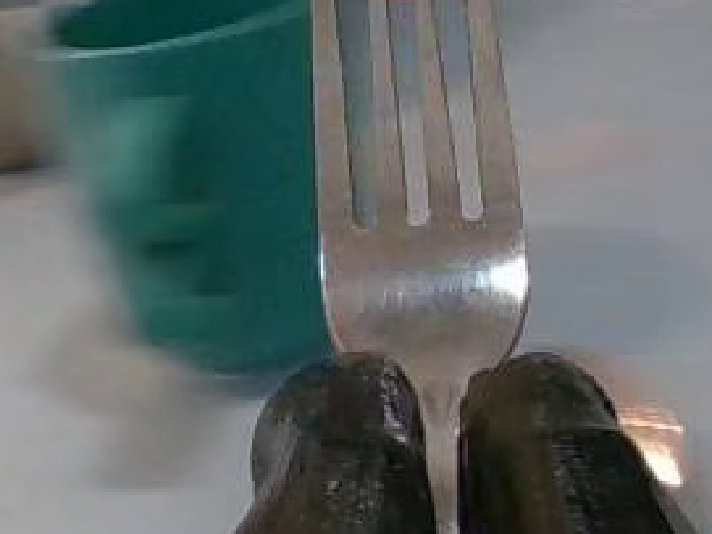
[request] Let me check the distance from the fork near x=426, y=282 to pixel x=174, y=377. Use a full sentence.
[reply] Taking depth into account, the fork near x=426, y=282 and pixel x=174, y=377 are 6.7 in apart.
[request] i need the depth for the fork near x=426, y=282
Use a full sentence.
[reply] The fork near x=426, y=282 sits 4.5 in from the camera.
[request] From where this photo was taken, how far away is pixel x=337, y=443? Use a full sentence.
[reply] In camera coordinates, pixel x=337, y=443 has a depth of 3.0 in.
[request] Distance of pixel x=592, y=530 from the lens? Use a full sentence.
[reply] The distance between the lens and pixel x=592, y=530 is 2.6 in.
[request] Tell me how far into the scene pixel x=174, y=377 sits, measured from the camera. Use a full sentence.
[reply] From where the picture was taken, pixel x=174, y=377 is about 10.8 in away.
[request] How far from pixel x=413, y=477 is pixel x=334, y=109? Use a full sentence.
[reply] Taking depth into account, pixel x=334, y=109 and pixel x=413, y=477 are 2.7 in apart.
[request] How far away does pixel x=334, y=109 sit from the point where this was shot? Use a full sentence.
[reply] Along the camera's viewing axis, pixel x=334, y=109 is 5.2 in out.
